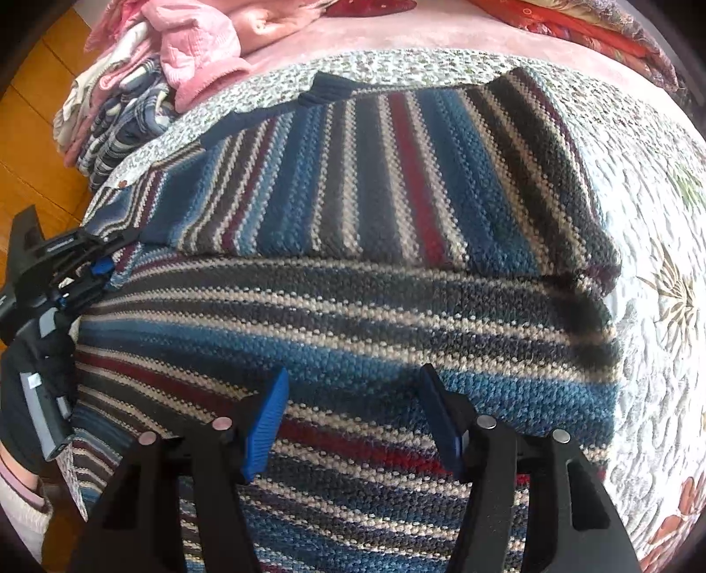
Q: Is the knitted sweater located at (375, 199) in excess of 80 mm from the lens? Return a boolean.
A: true
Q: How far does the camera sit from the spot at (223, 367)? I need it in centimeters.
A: 14.5 cm
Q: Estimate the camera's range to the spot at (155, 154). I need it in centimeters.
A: 31.9 cm
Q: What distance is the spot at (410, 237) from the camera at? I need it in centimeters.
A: 13.1 cm
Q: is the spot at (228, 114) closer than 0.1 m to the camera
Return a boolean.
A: false
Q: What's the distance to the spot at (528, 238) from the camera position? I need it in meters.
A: 0.112 m
